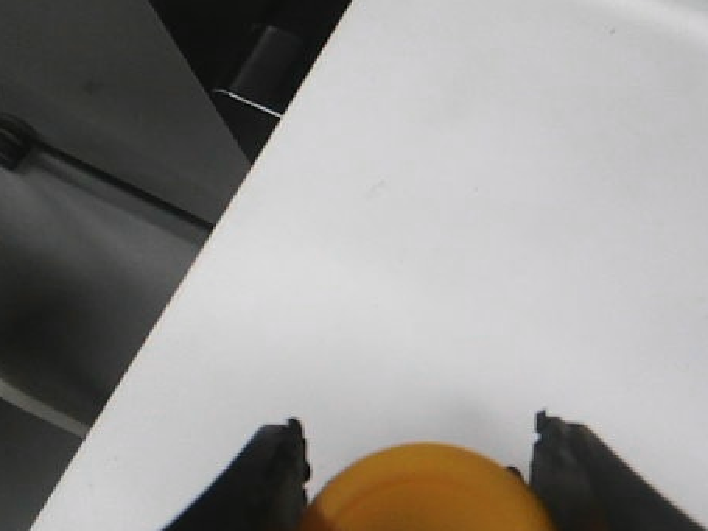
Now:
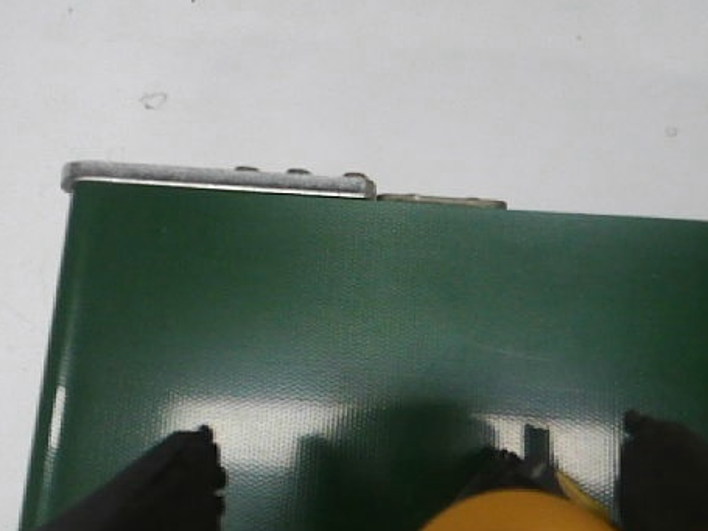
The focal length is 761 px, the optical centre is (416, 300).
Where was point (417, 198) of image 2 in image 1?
out of view
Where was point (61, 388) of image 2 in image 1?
out of view
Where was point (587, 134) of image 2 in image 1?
out of view
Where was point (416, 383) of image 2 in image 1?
out of view
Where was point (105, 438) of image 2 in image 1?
out of view
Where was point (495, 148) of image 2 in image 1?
out of view
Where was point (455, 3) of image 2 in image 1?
out of view
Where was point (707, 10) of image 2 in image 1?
out of view
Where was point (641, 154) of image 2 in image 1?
out of view
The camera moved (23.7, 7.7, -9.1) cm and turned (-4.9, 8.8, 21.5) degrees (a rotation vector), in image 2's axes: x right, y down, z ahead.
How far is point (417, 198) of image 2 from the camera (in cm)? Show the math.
Same point in image 1: out of view, so can't triangulate
Depth ~ 19.2 cm
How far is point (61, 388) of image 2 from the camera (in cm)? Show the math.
Same point in image 1: out of view, so can't triangulate
Depth ~ 18.5 cm
